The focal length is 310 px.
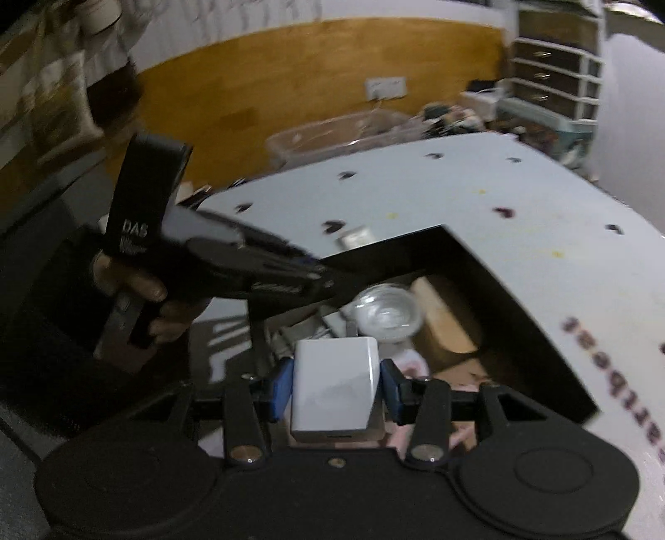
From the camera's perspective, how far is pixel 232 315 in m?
0.307

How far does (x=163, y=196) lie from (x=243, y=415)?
0.121 metres

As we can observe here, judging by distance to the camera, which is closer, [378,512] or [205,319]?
[378,512]

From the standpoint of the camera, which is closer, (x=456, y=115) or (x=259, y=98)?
(x=259, y=98)

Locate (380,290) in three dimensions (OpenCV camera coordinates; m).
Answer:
(0.034, 0.002, 0.253)

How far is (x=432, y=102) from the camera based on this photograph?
111.3 cm

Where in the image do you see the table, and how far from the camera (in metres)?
[520, 208], 0.378 metres

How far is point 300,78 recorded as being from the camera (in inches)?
35.96

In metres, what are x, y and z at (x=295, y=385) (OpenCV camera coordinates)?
(-0.018, 0.041, 0.126)

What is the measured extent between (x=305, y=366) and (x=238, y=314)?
0.196m

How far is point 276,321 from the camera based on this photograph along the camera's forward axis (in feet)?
0.849

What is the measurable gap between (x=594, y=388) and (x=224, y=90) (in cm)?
118.3

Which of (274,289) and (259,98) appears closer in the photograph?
(274,289)

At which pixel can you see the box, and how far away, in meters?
(515, 308), 0.185 meters

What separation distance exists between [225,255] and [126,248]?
0.194 ft

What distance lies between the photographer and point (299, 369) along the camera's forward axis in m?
0.130

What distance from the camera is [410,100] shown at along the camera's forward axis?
1.087 meters

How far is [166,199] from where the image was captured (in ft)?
0.450

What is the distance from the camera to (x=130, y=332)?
187 mm
